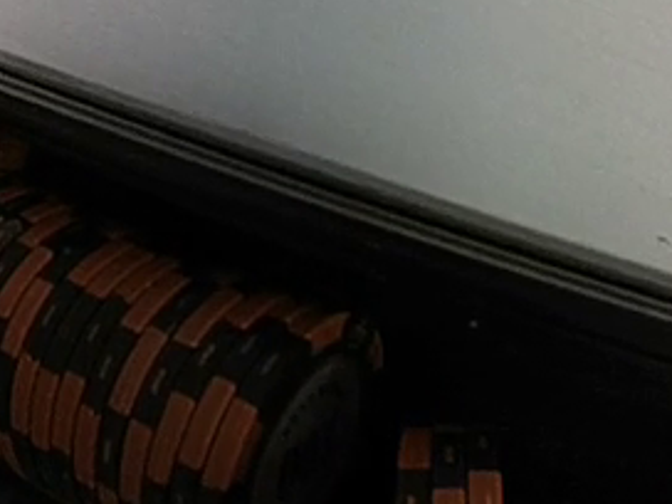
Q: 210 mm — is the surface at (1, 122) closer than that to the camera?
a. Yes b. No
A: a
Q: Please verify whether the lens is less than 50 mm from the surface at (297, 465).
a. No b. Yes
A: a
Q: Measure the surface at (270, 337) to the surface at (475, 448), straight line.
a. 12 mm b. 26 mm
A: b
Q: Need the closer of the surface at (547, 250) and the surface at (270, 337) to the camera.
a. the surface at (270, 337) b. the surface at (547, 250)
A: a
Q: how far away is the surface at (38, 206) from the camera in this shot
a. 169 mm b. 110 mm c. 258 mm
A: b
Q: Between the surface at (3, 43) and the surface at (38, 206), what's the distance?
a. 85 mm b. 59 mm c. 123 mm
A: b
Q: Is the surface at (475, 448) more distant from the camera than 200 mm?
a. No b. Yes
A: a
